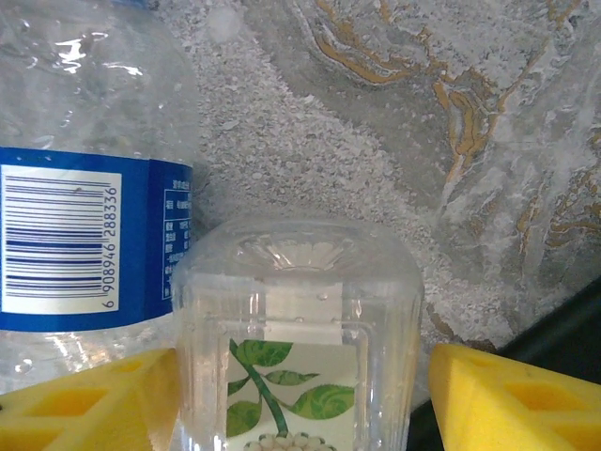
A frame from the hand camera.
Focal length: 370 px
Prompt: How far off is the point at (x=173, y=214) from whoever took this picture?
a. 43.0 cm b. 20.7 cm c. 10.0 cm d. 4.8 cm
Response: c.

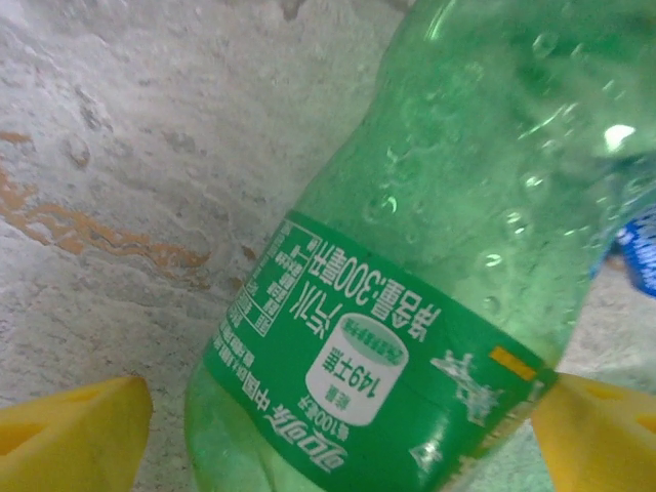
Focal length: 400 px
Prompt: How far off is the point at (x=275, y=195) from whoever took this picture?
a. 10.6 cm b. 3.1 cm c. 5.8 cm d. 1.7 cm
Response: a.

